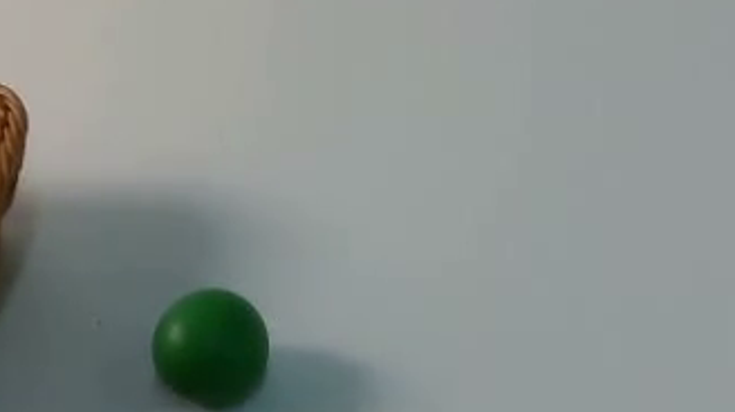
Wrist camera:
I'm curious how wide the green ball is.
About 4.3 cm
